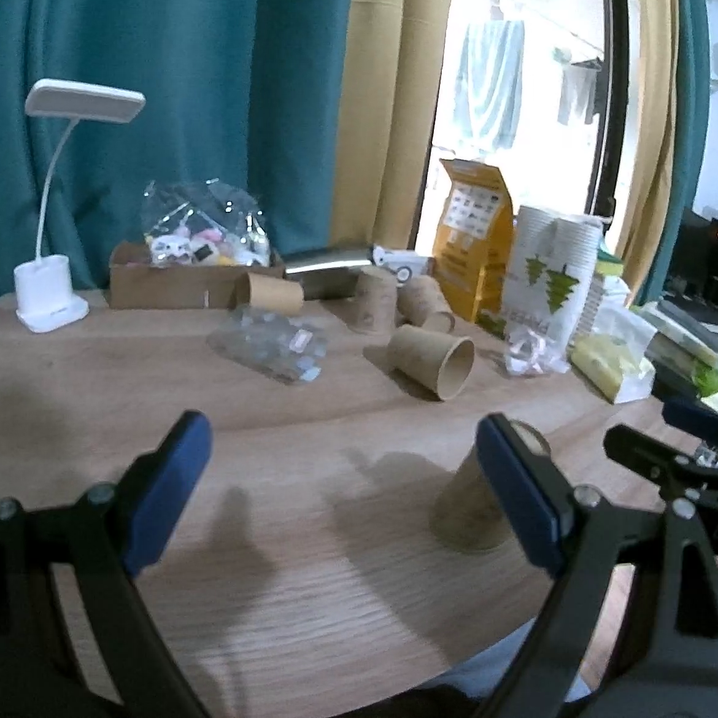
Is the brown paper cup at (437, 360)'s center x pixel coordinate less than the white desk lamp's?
No

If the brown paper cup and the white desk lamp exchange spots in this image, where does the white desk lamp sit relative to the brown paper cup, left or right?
Right

